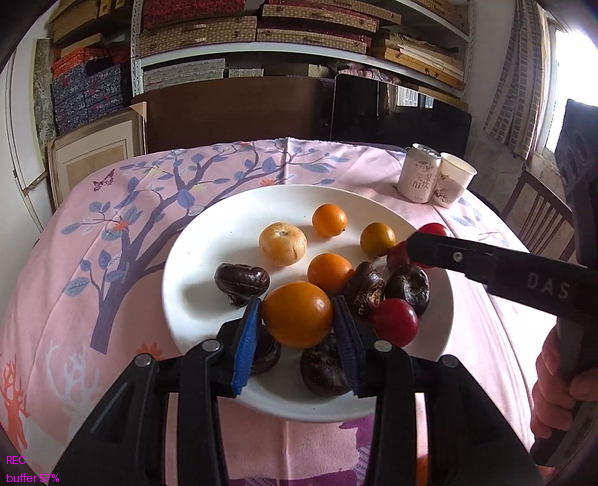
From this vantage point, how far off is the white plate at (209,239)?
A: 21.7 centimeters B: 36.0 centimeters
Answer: A
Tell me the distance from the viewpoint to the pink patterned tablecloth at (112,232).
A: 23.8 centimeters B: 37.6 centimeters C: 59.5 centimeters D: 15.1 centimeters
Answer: A
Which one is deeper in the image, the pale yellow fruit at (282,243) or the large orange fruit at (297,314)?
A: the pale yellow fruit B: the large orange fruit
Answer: A
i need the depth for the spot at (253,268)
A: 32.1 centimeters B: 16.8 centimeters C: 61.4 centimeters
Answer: B
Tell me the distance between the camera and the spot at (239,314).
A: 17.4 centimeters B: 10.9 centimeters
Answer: A
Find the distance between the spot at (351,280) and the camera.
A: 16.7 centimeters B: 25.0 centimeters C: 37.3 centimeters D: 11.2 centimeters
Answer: A
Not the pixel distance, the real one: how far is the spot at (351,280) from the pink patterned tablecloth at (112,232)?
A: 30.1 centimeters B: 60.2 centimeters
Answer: A
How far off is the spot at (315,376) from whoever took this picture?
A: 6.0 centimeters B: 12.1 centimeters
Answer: B
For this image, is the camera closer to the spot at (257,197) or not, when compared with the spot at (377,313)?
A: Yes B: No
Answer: B
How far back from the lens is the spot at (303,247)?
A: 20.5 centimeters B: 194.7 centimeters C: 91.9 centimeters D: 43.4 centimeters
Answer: A
